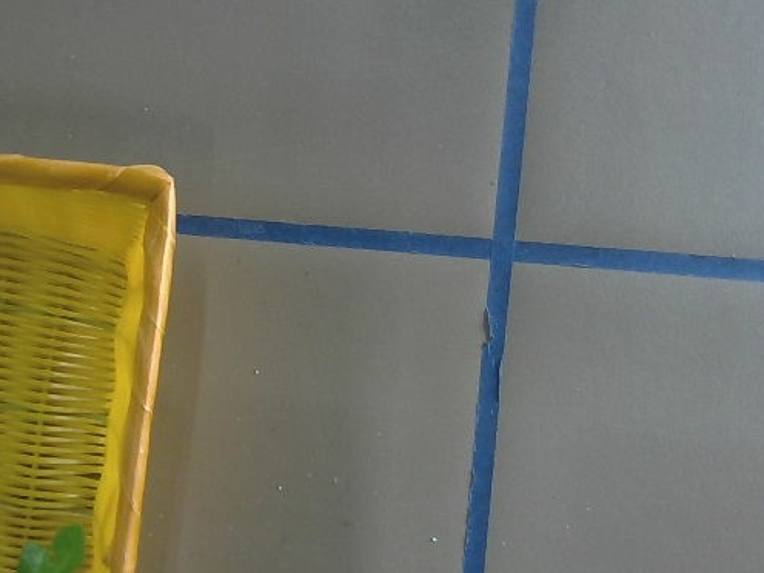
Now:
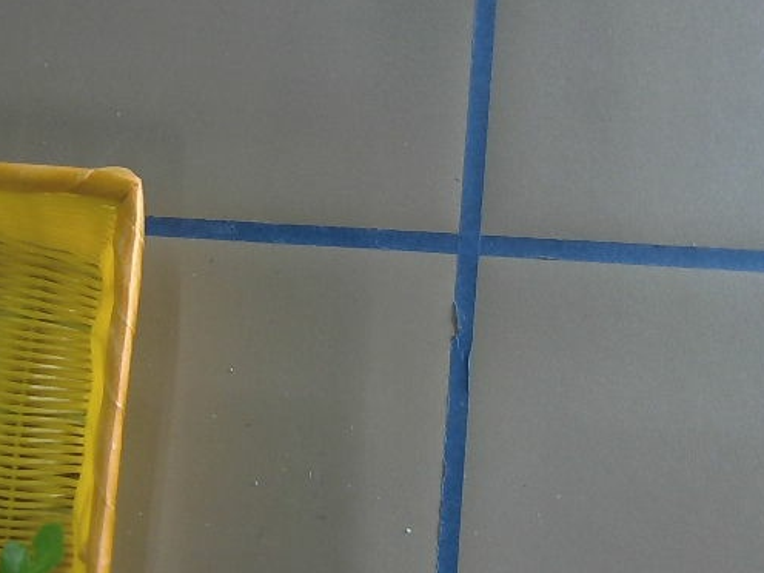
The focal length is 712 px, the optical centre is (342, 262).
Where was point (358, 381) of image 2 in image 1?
[386, 386]
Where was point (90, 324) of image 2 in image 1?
[114, 323]
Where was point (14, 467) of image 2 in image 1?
[34, 466]
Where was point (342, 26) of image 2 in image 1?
[378, 24]
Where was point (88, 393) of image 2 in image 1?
[111, 393]
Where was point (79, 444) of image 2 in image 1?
[100, 444]
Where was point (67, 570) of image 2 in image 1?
[86, 571]
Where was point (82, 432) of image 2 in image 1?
[104, 432]
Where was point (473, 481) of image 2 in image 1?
[501, 491]
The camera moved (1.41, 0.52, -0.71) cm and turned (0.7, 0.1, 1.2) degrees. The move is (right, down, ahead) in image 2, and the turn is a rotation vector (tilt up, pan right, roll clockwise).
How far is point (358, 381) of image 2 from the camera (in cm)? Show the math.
In image 1: (386, 386)
Lens distortion: small
With the camera's turn undone = (386, 386) rotated by (-0.7, -0.1, -1.2) degrees = (388, 394)
Shift in x = 388 - 358 = 30 px
Pixels from centre = 388 - 342 = 46 px
Depth = (focal length * move right - pixels from centre * move ahead) / shift = (712 * 1.41 - 46 * (-0.71)) / 30 = (1003.92 - (-32.66)) / 30 = 1036.58 / 30 = 34.6 cm
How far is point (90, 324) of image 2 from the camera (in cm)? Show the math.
In image 1: (114, 323)
Lens distortion: small
With the camera's turn undone = (114, 323) rotated by (-0.7, -0.1, -1.2) degrees = (114, 337)
Shift in x = 114 - 90 = 24 px
Pixels from centre = 114 - 342 = -228 px
Depth = (focal length * move right - pixels from centre * move ahead) / shift = (712 * 1.41 - (-228) * (-0.71)) / 24 = (1003.92 - 161.88) / 24 = 842.04 / 24 = 35.1 cm
